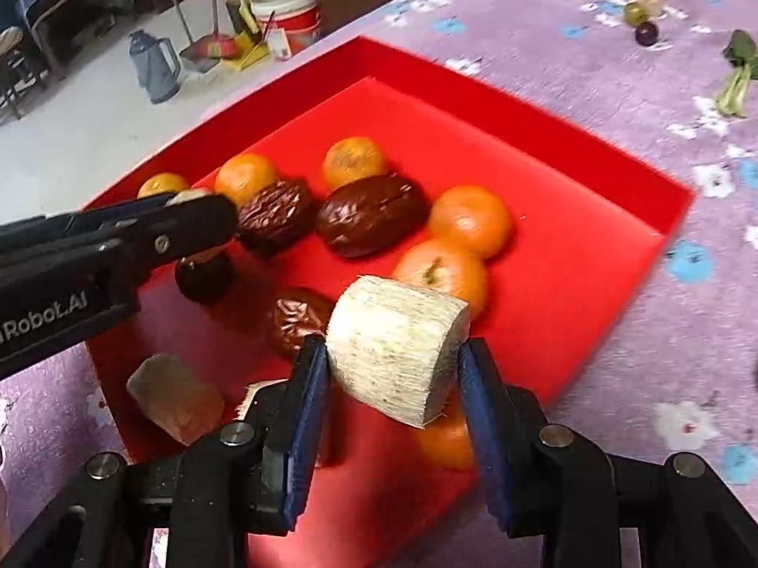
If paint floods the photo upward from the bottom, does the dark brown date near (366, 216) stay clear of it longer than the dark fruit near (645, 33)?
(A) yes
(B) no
B
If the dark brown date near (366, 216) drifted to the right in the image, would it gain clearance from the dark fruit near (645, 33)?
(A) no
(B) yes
A
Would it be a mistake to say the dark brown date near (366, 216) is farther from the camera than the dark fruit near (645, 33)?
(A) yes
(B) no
A
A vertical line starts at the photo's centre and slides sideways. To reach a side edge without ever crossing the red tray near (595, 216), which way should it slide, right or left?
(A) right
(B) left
B
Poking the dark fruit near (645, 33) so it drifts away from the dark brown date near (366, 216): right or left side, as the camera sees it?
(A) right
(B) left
B
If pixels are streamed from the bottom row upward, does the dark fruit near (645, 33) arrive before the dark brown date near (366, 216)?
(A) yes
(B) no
B
